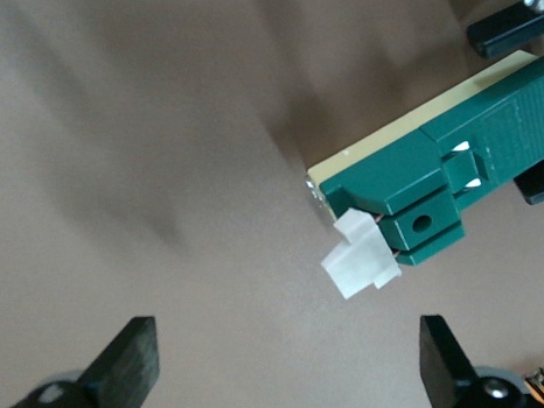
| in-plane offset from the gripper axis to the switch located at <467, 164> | 7.7 centimeters to the right, 5.6 centimeters up |
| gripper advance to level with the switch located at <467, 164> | 4.1 centimeters |
